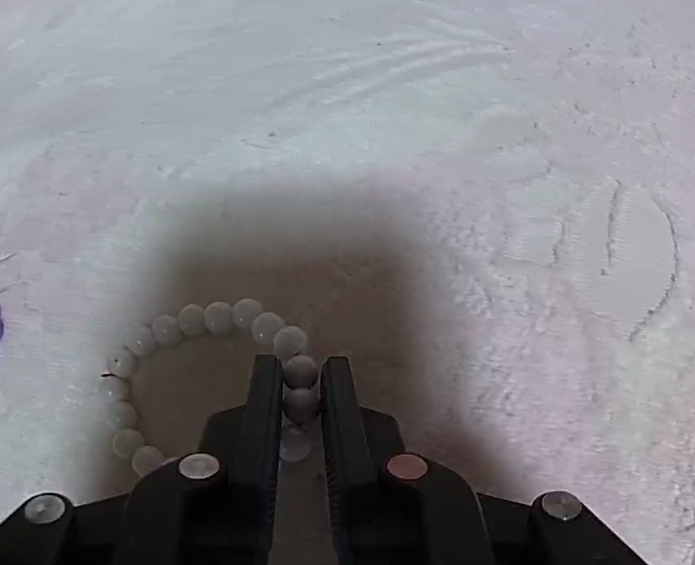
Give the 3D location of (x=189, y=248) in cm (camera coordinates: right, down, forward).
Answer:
(-5.6, -1.2, 17.1)

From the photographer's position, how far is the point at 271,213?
6.80 inches

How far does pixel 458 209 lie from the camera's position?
0.161 metres

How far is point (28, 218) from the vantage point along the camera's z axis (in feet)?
0.657

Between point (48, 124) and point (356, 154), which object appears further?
point (48, 124)

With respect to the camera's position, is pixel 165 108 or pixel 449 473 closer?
pixel 449 473

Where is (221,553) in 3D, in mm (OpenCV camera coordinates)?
(-18, 41, 67)

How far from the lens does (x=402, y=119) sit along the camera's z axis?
0.186m

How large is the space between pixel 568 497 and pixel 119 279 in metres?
0.159

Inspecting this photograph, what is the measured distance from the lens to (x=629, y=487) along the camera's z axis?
0.111 meters

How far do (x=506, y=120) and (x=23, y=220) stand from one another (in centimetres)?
21.8

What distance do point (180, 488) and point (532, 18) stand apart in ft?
0.804

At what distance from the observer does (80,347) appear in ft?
0.520

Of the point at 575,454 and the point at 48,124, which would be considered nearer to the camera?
the point at 575,454

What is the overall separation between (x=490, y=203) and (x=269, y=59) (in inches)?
5.29

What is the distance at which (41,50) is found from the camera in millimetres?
322

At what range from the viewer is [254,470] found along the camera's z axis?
7.9 centimetres
